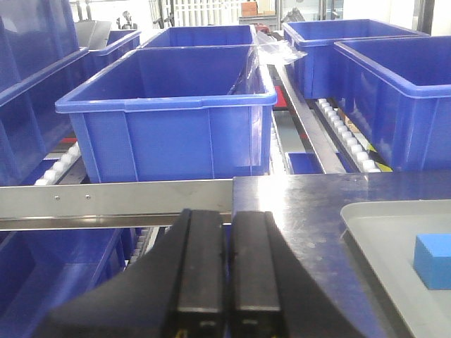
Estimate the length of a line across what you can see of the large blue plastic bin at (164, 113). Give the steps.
Actual span ≈ 31.9 cm
Endpoints: (71, 117), (271, 110)
Apparent span = √((271 − 71)² + (117 − 110)²) = 200 px
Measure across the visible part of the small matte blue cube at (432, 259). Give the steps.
Actual span ≈ 4.9 cm
Endpoints: (432, 234), (432, 289)
Apparent span = 289 − 234 = 55 px
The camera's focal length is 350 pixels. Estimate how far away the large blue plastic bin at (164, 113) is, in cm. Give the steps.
Distance from the camera = focal length × actual span ÷ apparent span = 350 × 31.9 ÷ 200 = 55.8 cm
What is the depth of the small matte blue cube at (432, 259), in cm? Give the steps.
Distance from the camera = focal length × actual span ÷ apparent span = 350 × 4.9 ÷ 55 = 31.2 cm
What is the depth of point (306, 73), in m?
1.00
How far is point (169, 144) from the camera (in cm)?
58.0
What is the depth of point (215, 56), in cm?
95.4
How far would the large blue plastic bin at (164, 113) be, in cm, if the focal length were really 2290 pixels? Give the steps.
Distance from the camera = focal length × actual span ÷ apparent span = 2290 × 31.9 ÷ 200 = 365.3 cm
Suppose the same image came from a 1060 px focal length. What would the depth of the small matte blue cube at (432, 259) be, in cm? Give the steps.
Distance from the camera = focal length × actual span ÷ apparent span = 1060 × 4.9 ÷ 55 = 94.4 cm
